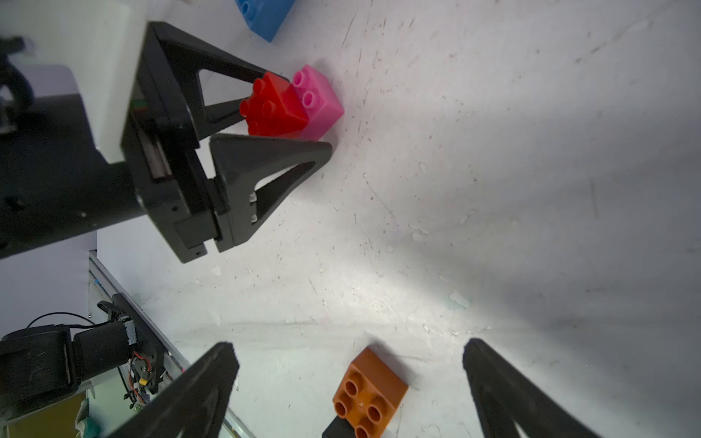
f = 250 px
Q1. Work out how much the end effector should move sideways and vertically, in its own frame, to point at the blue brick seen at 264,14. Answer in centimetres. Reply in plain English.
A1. Move 6.4 cm left and 13.1 cm up.

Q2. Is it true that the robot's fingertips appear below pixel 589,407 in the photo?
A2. No.

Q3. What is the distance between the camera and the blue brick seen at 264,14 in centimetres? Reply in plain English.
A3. 18.8 cm or so.

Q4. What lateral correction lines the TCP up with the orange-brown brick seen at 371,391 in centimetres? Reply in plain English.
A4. Should be 1.4 cm right.

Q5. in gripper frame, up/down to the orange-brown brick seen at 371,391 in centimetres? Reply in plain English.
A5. Should be 5.7 cm down.

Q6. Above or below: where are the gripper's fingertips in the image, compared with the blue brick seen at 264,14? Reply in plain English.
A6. In the image, the gripper's fingertips are below the blue brick seen at 264,14.

